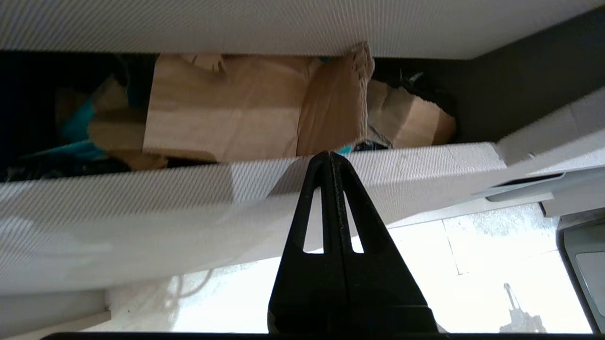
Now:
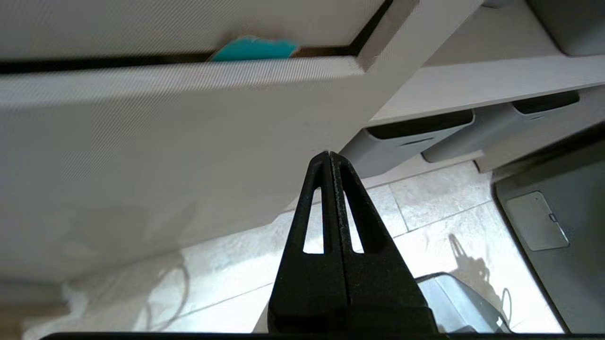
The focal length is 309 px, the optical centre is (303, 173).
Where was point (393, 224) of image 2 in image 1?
[442, 262]
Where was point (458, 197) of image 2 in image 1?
[518, 242]
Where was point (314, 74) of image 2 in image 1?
[450, 171]
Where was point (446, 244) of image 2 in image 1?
[499, 294]
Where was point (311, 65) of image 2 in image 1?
[448, 159]
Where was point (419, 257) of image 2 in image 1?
[468, 305]
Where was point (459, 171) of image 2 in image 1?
[521, 212]
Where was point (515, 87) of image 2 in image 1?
out of view
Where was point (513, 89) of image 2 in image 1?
out of view
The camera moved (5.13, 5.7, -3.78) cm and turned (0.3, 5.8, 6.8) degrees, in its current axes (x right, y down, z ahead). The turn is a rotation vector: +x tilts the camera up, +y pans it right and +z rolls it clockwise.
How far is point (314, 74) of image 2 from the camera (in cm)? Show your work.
Match in image 1: (450, 171)
Lens distortion: small
Without the rotation = (450, 171) rotated by (-0.3, -5.8, -6.8) degrees = (412, 158)
Parallax in x = 412 - 314 = 98 px
Pixels from centre = 412 - 303 = 109 px
Depth = (focal length * move right - pixels from centre * move ahead) / parallax = (309 * 5.13 - 109 * (-3.78)) / 98 = (1585.17 - (-412.02)) / 98 = 1997.19 / 98 = 20.4 cm
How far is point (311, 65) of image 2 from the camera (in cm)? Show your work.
Match in image 1: (448, 159)
Lens distortion: small
Without the rotation = (448, 159) rotated by (-0.3, -5.8, -6.8) degrees = (409, 147)
Parallax in x = 409 - 311 = 98 px
Pixels from centre = 409 - 303 = 106 px
Depth = (focal length * move right - pixels from centre * move ahead) / parallax = (309 * 5.13 - 106 * (-3.78)) / 98 = (1585.17 - (-400.68)) / 98 = 1985.85 / 98 = 20.3 cm
